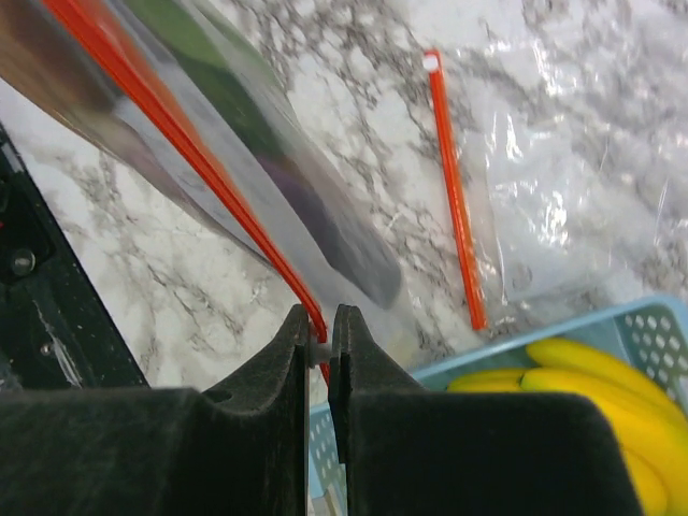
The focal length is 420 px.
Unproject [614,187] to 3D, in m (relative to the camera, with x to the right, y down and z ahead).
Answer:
(0.243, -0.065, 0.379)

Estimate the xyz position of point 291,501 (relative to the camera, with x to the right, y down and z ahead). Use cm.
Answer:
(-1.0, 4.3, 7.4)

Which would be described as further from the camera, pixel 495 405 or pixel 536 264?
pixel 536 264

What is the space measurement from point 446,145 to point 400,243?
10.1 cm

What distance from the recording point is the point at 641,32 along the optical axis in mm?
385

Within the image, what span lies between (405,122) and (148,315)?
32.9 cm

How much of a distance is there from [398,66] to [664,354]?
34.0 centimetres

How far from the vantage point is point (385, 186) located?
0.412m

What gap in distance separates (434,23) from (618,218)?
0.256m

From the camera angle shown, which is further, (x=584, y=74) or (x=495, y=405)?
(x=584, y=74)

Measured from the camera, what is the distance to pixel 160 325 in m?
0.437

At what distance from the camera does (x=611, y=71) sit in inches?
15.23

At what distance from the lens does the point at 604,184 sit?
0.380 m

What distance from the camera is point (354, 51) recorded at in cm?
42.7

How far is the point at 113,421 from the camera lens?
0.106ft

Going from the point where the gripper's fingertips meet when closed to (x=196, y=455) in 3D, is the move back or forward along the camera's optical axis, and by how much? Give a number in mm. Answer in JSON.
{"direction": "back", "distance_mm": 117}

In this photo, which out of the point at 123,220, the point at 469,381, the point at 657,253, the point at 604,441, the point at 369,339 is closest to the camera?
the point at 604,441

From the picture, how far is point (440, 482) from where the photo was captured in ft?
0.098

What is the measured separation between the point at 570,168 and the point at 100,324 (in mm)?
497

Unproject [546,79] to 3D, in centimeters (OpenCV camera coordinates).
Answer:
(18.9, -17.1, 39.5)

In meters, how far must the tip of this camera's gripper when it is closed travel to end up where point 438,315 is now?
0.265

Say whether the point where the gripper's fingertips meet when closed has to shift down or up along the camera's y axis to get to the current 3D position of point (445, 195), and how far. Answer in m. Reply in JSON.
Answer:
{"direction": "up", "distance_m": 0.080}

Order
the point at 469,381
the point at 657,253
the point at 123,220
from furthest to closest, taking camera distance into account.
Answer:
1. the point at 123,220
2. the point at 657,253
3. the point at 469,381

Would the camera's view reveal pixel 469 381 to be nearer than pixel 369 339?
No

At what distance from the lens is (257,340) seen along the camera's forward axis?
42.0cm

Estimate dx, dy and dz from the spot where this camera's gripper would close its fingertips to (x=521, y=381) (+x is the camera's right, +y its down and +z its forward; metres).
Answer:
(0.129, 0.066, 0.143)

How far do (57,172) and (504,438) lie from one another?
0.565 m
